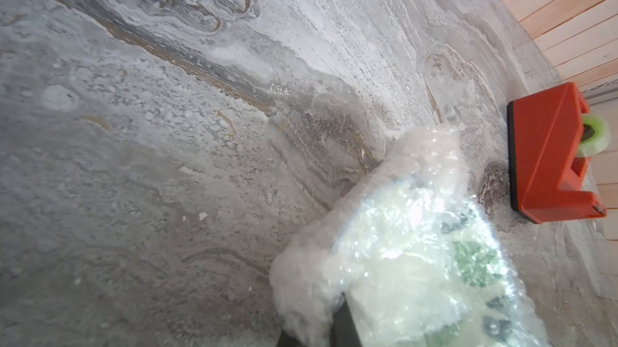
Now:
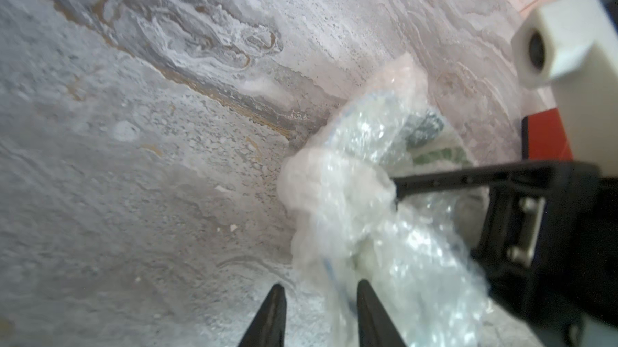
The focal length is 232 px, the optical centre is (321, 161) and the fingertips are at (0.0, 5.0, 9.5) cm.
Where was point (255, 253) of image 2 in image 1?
[229, 245]
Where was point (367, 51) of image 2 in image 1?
[353, 25]
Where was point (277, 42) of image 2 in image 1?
[252, 6]
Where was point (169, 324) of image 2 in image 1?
[122, 334]
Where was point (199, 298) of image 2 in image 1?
[161, 300]
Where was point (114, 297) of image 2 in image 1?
[45, 304]
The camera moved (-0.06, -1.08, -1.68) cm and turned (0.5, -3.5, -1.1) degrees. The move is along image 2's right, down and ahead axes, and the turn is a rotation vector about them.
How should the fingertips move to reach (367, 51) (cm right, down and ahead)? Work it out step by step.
Match in image 1: (353, 25)
Lens distortion: small
Corrected for the turn = (353, 25) rotated by (-0.5, 3.5, 1.1) degrees = (370, 27)
Disparity in y = 27 - 51 = -24 px
Pixels from centre = 27 - 161 = -134 px
Depth = (focal length · move down - pixels from centre · move ahead) / disparity = (232 · (-1.08) - (-134) · (-1.68)) / (-24) = (-250.56 - 225.12) / (-24) = -475.68 / (-24) = 19.8 cm
Right of the camera ≈ 3.9 cm
Down from the camera ≈ -8.8 cm
From the fingertips = (right, down, depth) - fingertips = (3.9, -8.8, 19.8) - (0.0, 5.0, 9.5) = (3.9, -13.8, 10.3) cm
Between the fingers? no
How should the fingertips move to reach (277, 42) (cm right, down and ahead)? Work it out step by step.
Match in image 1: (252, 6)
Lens distortion: small
Corrected for the turn = (252, 6) rotated by (-0.5, 3.5, 1.1) degrees = (270, 10)
Disparity in y = 10 - 42 = -32 px
Pixels from centre = 10 - 161 = -151 px
Depth = (focal length · move down - pixels from centre · move ahead) / disparity = (232 · (-1.08) - (-151) · (-1.68)) / (-32) = (-250.56 - 253.68) / (-32) = -504.24 / (-32) = 15.8 cm
Right of the camera ≈ -3.0 cm
Down from the camera ≈ -7.6 cm
From the fingertips = (right, down, depth) - fingertips = (-3.0, -7.6, 15.8) - (0.0, 5.0, 9.5) = (-3.0, -12.6, 6.3) cm
Between the fingers? no
